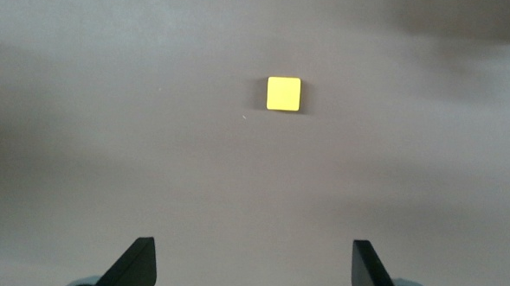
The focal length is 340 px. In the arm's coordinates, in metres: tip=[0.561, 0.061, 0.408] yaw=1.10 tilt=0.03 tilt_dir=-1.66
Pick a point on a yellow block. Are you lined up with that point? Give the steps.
Yellow block: pixel (284, 92)
Going straight down, the gripper lands at: (278, 130)
Error right in the image ≈ 0.011 m
Error up in the image ≈ 0.065 m
Image right, in the arm's axes = (cos(yaw), sin(yaw)) = (cos(1.10), sin(1.10)) = (0.454, 0.891)
Image up, in the arm's axes = (-sin(yaw), cos(yaw)) = (-0.891, 0.454)
Move = error right × image right + error up × image up = 0.011 × (0.454, 0.891) + 0.065 × (-0.891, 0.454) = (-0.053, 0.039) m
New position = tip + move = (0.561, 0.061) + (-0.053, 0.039) = (0.508, 0.100) m
Length of the move = √((-0.053)² + 0.039²) = 0.066 m
Lined up (within 0.02 m)? 0.066 ≥ 0.02, so no
